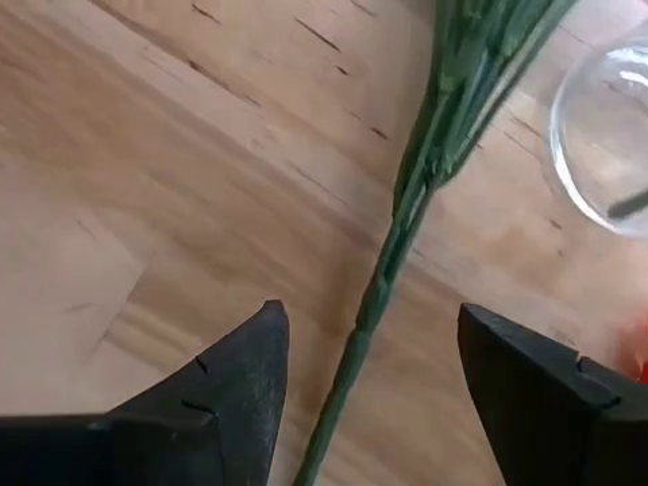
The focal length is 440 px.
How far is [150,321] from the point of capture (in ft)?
0.372

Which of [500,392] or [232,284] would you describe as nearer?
[500,392]

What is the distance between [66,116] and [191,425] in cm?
9.4

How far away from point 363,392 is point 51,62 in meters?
0.117

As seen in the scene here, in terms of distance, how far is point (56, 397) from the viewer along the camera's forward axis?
0.112 metres

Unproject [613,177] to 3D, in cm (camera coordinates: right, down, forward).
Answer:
(8.3, -1.9, 12.2)

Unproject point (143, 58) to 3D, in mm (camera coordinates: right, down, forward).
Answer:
(-46, -47, 113)

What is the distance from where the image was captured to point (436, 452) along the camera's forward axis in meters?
0.119

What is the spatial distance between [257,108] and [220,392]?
7.7cm

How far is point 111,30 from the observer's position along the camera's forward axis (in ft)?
0.369

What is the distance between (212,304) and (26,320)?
0.046 meters

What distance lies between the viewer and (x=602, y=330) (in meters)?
0.124

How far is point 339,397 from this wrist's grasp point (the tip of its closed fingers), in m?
0.025

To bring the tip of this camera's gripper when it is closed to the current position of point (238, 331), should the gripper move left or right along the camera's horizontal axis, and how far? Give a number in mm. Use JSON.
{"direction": "left", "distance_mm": 31}

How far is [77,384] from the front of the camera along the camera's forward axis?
112 mm

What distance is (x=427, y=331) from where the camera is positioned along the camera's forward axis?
0.119 m

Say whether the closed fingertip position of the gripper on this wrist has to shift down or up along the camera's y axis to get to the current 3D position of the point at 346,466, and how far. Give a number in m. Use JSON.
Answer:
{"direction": "down", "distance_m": 0.042}

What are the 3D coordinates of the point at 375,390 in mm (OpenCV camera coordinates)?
(14, 40, 118)

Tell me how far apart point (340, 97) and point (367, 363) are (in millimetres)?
72

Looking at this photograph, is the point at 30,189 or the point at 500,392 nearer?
the point at 500,392

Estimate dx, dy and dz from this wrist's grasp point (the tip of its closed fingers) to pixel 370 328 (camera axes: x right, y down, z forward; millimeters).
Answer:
(-2, 4, 7)

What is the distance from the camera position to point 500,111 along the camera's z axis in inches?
4.76

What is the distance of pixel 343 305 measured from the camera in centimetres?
11.8

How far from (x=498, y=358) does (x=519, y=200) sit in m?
0.056

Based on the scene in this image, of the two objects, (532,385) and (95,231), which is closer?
(532,385)
